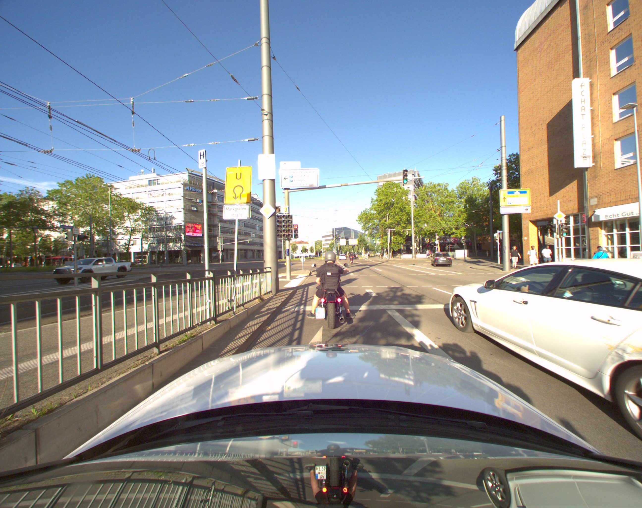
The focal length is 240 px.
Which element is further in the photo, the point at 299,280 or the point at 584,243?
the point at 584,243

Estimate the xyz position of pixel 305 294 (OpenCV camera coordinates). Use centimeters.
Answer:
(-76, 156, 906)

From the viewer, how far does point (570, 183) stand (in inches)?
683

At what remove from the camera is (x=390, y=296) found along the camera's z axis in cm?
845

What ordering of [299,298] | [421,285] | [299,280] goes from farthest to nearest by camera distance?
[299,280]
[421,285]
[299,298]

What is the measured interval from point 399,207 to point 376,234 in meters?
9.77

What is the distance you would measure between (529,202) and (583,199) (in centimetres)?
290

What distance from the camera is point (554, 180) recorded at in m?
18.5

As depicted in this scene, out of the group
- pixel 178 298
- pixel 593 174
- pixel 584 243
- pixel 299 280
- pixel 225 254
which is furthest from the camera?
pixel 225 254

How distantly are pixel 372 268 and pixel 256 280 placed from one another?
1809 cm

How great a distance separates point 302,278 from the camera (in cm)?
1493

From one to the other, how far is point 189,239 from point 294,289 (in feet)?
219

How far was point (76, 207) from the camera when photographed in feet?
166

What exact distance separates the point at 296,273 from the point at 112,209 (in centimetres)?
5243

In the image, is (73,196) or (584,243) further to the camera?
(73,196)

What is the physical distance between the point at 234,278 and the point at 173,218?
6096 cm

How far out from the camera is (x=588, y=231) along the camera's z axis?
52.4 feet

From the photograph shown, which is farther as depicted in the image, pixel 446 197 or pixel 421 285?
pixel 446 197

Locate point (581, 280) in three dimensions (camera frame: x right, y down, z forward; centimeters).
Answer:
(275, 30, 258)

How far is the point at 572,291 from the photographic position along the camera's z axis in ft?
8.32

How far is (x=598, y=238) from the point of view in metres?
15.5

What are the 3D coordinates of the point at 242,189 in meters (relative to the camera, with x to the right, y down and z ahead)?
(-1.90, -1.41, 5.47)

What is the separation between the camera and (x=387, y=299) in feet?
26.5
